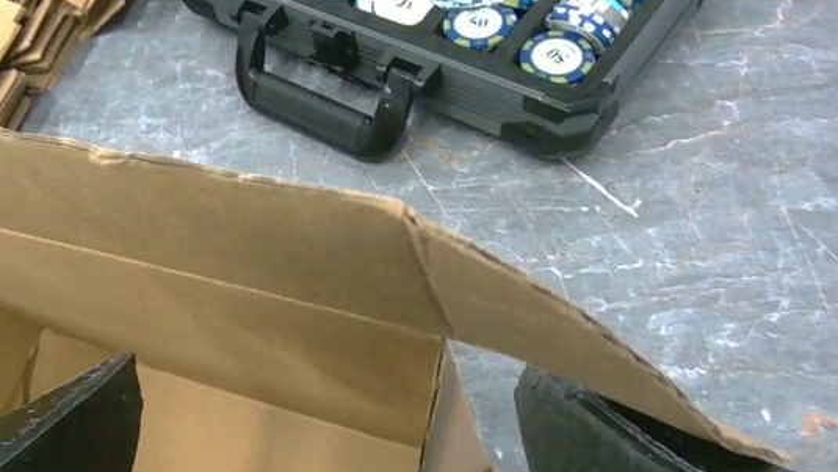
Q1. If this photo were cut into a left photo and a right photo, which one, right or left, would the poker chip at <556, 57> mostly be missing from?
A1. Left.

Q2. Were the photo reflected across its vertical midline, where would the black case at <547, 116> end up, left or right?
A2. Left.

